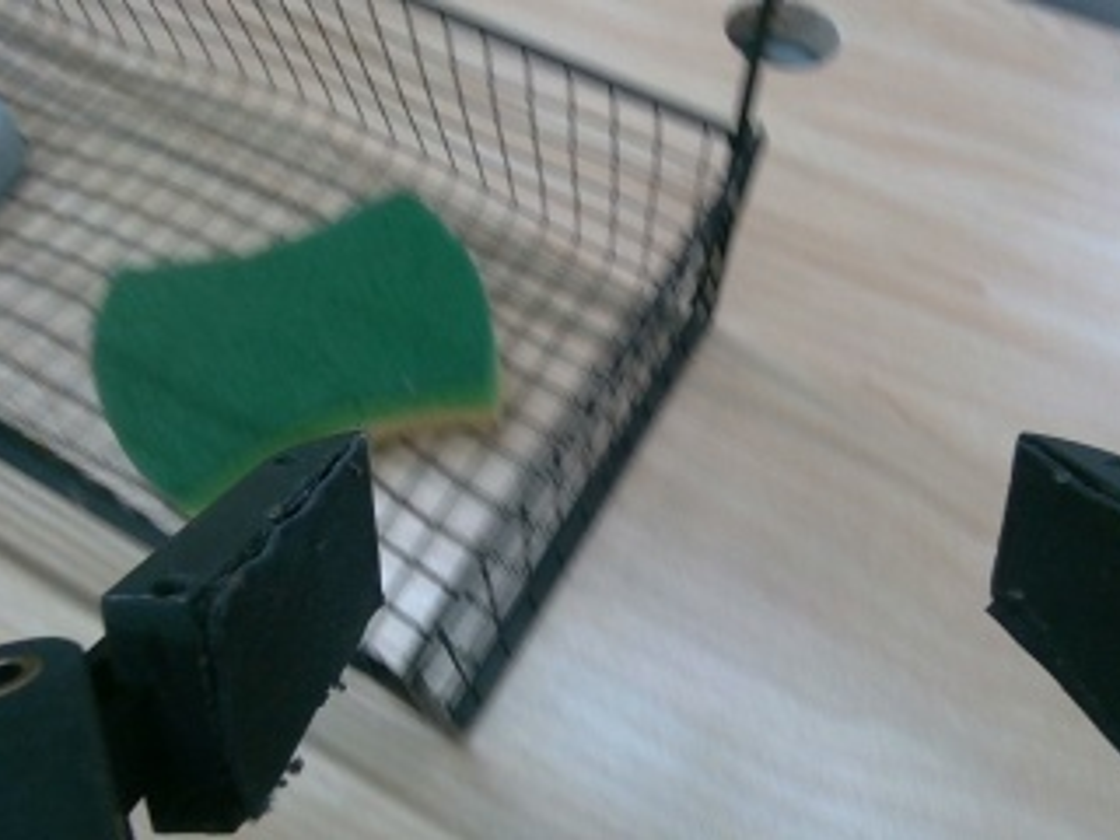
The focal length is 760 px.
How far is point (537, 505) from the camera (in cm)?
20.9
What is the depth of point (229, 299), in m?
0.203
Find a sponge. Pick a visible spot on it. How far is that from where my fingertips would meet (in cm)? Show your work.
Where the fingertips would meet: at (682, 463), depth ≈ 11.2 cm
Sponge: at (309, 341), depth ≈ 19.8 cm
Forward = object depth - fingertip depth = 19.8 - 11.2 = 8.6 cm
Right of the fingertips ≈ -9.0 cm
Down from the fingertips ≈ -2.7 cm
Total distance = sqrt(forward^2 + right^2 + down^2) = sqrt(8.6^2 + (-9.0)^2 + (-2.7)^2) = 12.7 cm
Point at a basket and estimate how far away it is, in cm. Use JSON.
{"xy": [222, 117], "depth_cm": 27.5}
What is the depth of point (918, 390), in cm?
23.7
